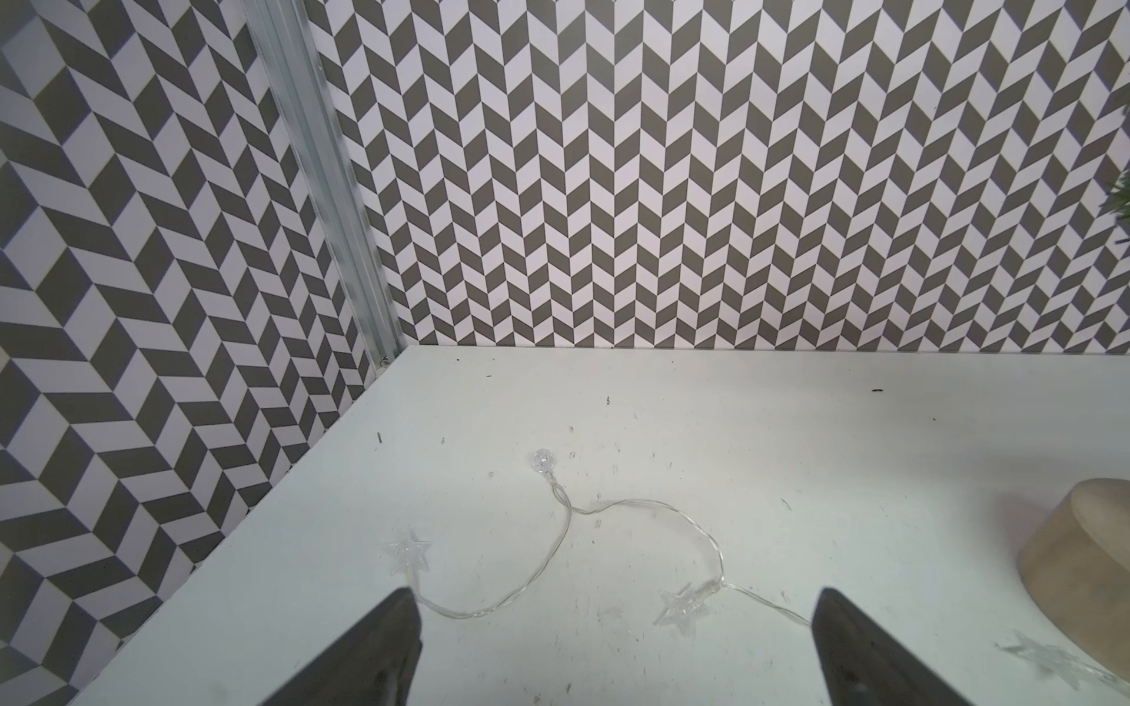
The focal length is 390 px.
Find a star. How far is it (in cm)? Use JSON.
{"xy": [684, 606], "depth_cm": 22.2}
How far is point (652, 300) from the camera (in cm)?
48.2
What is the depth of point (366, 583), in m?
0.242
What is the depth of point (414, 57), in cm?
38.3
